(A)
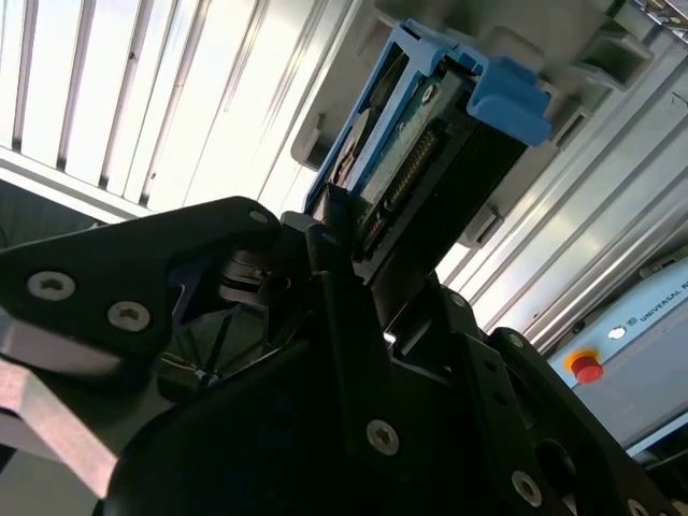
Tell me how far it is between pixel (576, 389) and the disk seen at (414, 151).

Going straight from pixel (576, 389) to the disk seen at (414, 151) covers 502 mm.

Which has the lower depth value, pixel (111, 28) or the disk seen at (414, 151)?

In the comparison between pixel (111, 28) and the disk seen at (414, 151), the closer to the camera is the disk seen at (414, 151).

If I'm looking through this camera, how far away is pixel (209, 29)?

The camera sees pixel (209, 29) at a depth of 339 mm.

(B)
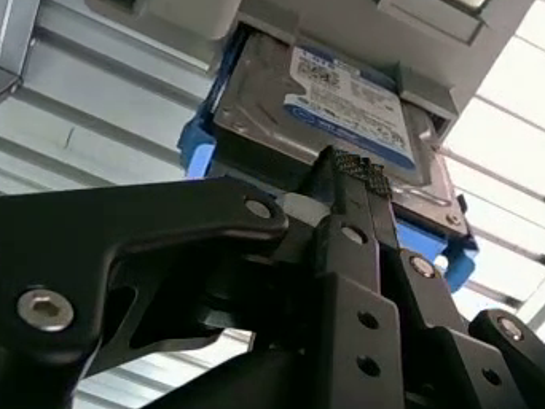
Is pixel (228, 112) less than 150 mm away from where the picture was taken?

no

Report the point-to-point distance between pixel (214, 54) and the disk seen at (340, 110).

The straight-line distance between pixel (214, 54) and the disk seen at (340, 110) is 115 mm.

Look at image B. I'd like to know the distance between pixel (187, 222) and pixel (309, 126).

The real-world distance between pixel (187, 222) and pixel (309, 126) is approximately 149 mm.

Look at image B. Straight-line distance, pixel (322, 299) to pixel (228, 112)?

The 3D distance between pixel (322, 299) and pixel (228, 112) comes to 140 mm.

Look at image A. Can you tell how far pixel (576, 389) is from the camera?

Looking through the camera, pixel (576, 389) is about 500 mm away.

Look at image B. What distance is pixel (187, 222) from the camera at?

Pixel (187, 222) is at a depth of 100 mm.

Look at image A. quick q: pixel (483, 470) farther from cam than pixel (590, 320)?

no

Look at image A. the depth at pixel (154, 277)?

Pixel (154, 277) lies at roughly 78 mm from the camera.

